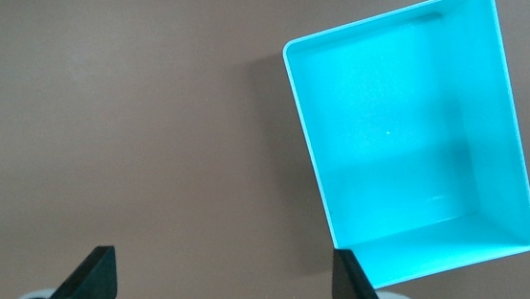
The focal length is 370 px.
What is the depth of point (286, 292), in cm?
56.6
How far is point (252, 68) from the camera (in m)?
0.52
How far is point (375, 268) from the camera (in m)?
0.48
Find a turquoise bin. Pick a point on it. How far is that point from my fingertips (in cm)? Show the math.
Where the fingertips would meet: pixel (227, 257), depth: about 16.4 cm
Turquoise bin: pixel (401, 91), depth: about 52.1 cm
Forward = object depth - fingertip depth = 52.1 - 16.4 = 35.7 cm
Right of the fingertips: about 22.2 cm
Down from the fingertips: about -10.3 cm
Straight-line distance = sqrt(forward^2 + right^2 + down^2) = sqrt(35.7^2 + 22.2^2 + (-10.3)^2) = 43.3 cm
